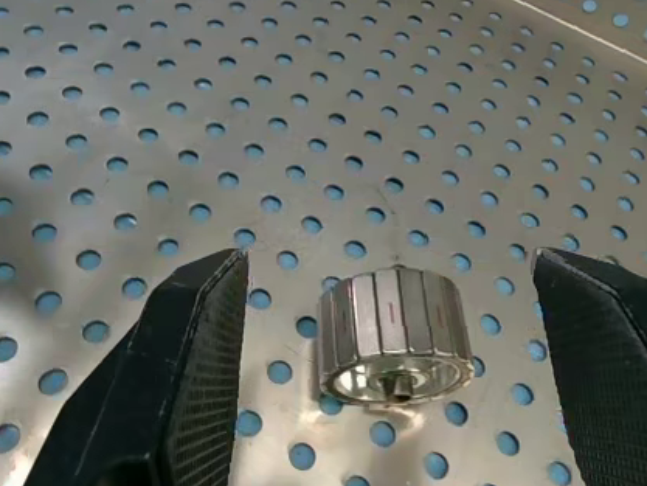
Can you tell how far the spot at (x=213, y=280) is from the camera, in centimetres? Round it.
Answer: 9 centimetres
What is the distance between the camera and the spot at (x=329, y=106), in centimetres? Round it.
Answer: 22 centimetres
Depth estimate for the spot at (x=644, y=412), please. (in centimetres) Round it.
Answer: 7 centimetres
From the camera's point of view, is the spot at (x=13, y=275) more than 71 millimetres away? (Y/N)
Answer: Y
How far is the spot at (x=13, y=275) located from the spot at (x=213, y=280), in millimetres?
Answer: 101 millimetres
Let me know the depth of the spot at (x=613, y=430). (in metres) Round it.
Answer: 0.08 metres
